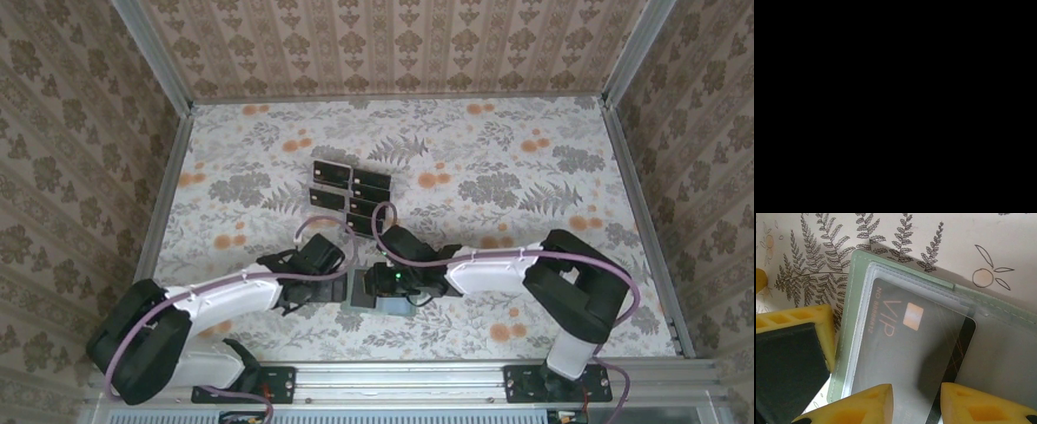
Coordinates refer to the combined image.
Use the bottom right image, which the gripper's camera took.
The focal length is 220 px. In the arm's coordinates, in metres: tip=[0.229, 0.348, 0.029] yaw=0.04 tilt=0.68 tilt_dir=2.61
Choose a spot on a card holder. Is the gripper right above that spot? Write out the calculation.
Card holder: at (1023, 361)
Going straight down, the gripper lands at: (930, 383)
Gap right in the image ≈ 0.040 m
Gap up in the image ≈ 0.016 m
Image right, in the arm's axes = (cos(yaw), sin(yaw)) = (cos(0.04), sin(0.04)) = (0.999, 0.040)
Image up, in the arm's axes = (-sin(yaw), cos(yaw)) = (-0.040, 0.999)
Move = gap right · image right + gap up · image up = 0.040 · (0.999, 0.040) + 0.016 · (-0.040, 0.999) = (0.039, 0.018) m
Goal = tip + move = (0.229, 0.348) + (0.039, 0.018) = (0.268, 0.366) m
Distance to move = √(0.039² + 0.018²) = 0.043 m
Lined up (within 0.02 m)? 0.043 ≥ 0.02, so no
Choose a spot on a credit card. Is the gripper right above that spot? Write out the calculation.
Credit card: at (913, 328)
Going straight down, the gripper lands at: (930, 383)
Gap right in the image ≈ -0.009 m
Gap up in the image ≈ 0.025 m
Image right, in the arm's axes = (cos(yaw), sin(yaw)) = (cos(0.04), sin(0.04)) = (0.999, 0.040)
Image up, in the arm's axes = (-sin(yaw), cos(yaw)) = (-0.040, 0.999)
Move = gap right · image right + gap up · image up = -0.009 · (0.999, 0.040) + 0.025 · (-0.040, 0.999) = (-0.010, 0.025) m
Goal = tip + move = (0.229, 0.348) + (-0.010, 0.025) = (0.219, 0.373) m
Distance to move = √((-0.010)² + 0.025²) = 0.027 m
Lined up (within 0.02 m)? 0.027 ≥ 0.02, so no
